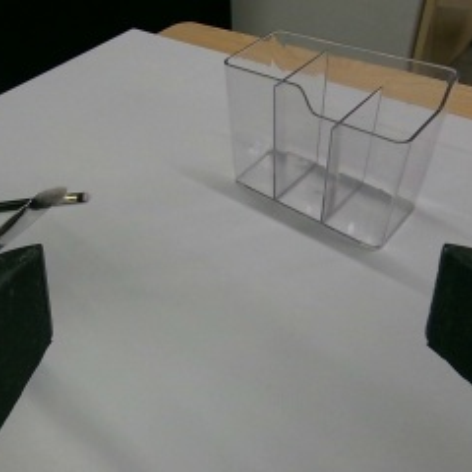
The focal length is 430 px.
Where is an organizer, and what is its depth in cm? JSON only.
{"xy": [337, 105], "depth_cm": 30.2}
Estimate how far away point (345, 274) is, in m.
0.273
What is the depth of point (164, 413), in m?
0.225
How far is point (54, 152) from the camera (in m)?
0.412
